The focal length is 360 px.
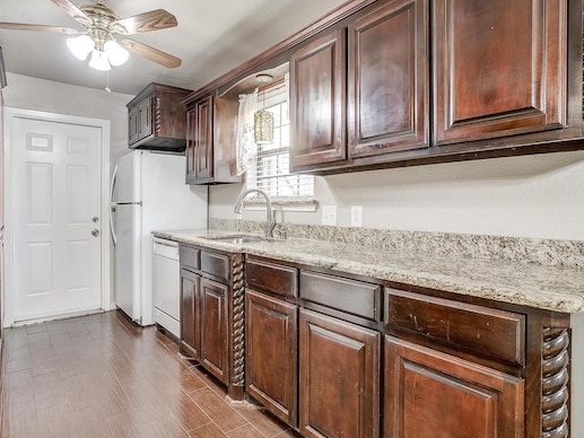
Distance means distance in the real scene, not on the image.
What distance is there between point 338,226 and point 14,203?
3253 mm

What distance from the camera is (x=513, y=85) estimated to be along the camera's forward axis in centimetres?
124

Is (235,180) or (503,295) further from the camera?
(235,180)

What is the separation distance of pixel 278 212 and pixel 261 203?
12.0 inches

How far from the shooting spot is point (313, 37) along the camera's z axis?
2.03m

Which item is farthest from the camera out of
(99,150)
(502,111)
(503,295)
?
(99,150)

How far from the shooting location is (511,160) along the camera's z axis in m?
1.56

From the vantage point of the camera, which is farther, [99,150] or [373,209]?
[99,150]

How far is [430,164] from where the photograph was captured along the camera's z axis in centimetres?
182

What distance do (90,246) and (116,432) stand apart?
2620 millimetres

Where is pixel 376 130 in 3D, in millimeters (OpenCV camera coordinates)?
(399, -418, 1709)

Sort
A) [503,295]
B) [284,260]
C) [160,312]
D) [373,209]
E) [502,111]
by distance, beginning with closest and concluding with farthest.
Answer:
[503,295], [502,111], [284,260], [373,209], [160,312]

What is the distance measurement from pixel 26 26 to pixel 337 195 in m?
2.05

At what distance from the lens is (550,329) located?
3.07 ft

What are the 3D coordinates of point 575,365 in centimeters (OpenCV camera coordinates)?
(81, 42, 104)

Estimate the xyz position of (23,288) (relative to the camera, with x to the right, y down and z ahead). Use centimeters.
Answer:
(-269, 70, 362)

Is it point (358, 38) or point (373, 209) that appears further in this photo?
point (373, 209)

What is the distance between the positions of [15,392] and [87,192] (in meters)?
2.22

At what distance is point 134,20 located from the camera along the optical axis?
1981 millimetres

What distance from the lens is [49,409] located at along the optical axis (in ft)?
6.73

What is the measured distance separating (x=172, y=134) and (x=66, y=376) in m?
2.22

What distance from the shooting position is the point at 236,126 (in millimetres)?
3198

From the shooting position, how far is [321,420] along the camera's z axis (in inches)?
63.1
